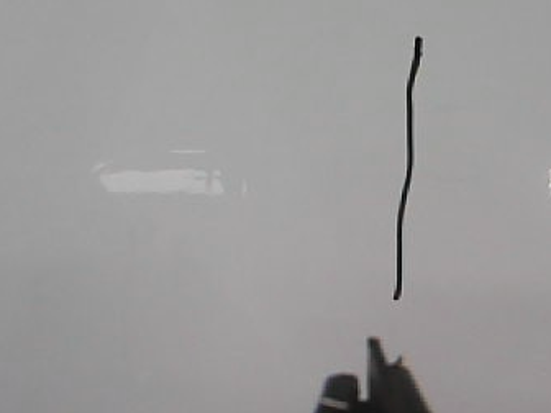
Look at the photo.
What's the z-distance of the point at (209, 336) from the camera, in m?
Roughly 0.448 metres.
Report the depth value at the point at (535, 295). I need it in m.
Roughly 0.381 metres.
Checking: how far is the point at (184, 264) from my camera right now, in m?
Roughly 0.456 metres.
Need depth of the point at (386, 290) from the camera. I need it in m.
Roughly 0.410 metres.
